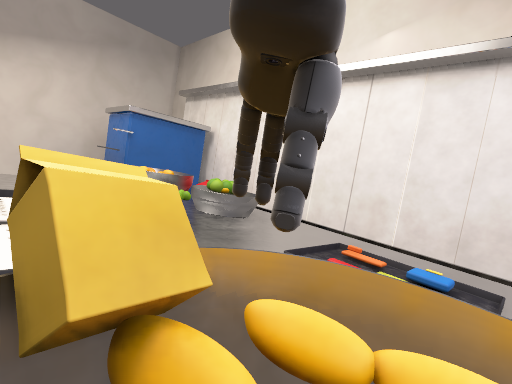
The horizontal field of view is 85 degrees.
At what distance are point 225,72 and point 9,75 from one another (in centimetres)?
204.2

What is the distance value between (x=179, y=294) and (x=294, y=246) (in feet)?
3.522

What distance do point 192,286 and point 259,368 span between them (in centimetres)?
21.7

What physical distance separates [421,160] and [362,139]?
369 millimetres

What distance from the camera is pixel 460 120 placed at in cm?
141.7

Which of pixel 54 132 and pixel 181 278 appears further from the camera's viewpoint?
pixel 54 132

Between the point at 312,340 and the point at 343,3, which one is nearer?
the point at 343,3

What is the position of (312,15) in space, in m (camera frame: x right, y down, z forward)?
(0.030, -0.092, 0.147)

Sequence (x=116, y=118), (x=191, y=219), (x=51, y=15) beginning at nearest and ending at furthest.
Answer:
(x=191, y=219)
(x=116, y=118)
(x=51, y=15)

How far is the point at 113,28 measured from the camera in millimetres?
3184

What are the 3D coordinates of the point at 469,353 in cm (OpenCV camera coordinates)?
(23.8, 18.0, 31.4)

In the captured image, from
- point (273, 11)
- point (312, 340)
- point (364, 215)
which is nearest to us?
point (273, 11)

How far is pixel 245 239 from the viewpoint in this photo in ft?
4.077

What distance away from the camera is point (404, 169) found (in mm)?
1588

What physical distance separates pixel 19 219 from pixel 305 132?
0.224 m

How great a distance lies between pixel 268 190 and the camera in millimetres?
273

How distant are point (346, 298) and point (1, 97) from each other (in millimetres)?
3535

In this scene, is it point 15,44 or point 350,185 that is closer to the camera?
point 350,185

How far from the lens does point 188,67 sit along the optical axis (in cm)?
359.5

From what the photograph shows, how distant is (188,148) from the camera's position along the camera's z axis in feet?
8.965

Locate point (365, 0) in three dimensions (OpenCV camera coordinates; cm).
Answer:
(76.2, -133.2, 196.1)

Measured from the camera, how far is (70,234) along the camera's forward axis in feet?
0.612

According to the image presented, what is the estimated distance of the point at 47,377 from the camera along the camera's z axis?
0.818ft
